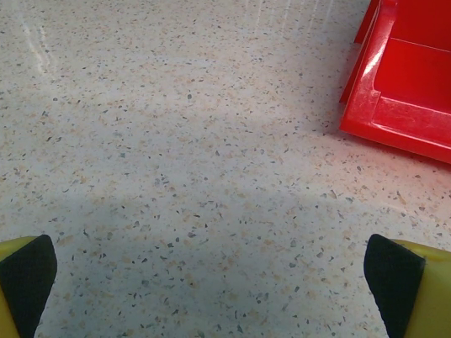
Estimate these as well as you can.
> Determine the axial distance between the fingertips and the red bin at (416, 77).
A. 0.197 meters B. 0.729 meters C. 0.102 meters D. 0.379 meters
A
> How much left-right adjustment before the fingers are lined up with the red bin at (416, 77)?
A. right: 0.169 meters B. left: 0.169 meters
A
